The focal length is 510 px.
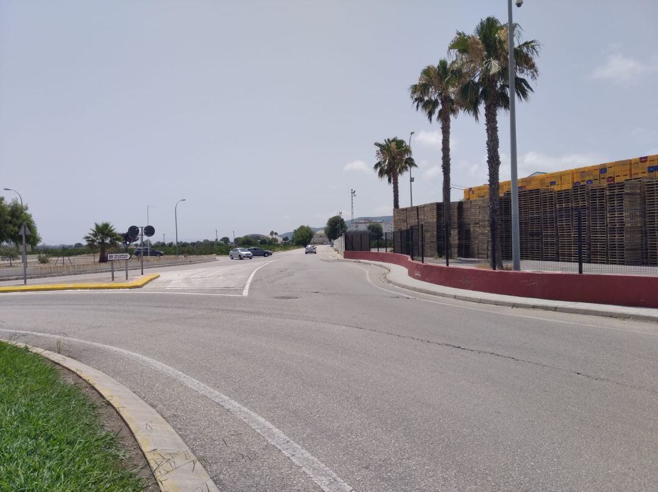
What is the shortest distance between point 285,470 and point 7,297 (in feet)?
67.3

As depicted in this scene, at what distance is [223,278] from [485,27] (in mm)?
16935

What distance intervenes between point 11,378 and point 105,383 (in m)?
0.99

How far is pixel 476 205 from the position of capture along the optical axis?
104 ft

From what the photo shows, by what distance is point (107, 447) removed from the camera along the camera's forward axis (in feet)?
13.3

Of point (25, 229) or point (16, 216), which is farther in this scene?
point (16, 216)

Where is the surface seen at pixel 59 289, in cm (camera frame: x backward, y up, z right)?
(-2259, -196, -1202)

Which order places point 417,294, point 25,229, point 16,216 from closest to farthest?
point 417,294 < point 25,229 < point 16,216

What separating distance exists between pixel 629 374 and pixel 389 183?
45326mm

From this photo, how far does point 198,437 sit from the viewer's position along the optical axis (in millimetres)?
4664

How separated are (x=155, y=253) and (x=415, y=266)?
212 ft

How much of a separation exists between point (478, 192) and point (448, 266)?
1974 centimetres

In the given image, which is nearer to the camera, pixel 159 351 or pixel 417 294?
pixel 159 351

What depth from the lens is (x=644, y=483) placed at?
365 centimetres

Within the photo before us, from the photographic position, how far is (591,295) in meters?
12.9

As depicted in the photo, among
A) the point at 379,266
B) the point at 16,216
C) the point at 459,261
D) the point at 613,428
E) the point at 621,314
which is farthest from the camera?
the point at 16,216

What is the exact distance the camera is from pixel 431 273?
20141mm

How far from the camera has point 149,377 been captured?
6.87 metres

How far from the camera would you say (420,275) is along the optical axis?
21.8 metres

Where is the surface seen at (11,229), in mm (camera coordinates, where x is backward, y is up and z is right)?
(-56250, 1826, -35265)

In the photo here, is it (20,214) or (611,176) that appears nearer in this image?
(611,176)

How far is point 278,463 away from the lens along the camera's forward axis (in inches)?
161

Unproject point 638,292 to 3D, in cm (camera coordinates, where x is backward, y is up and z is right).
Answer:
(-1201, -110, 734)
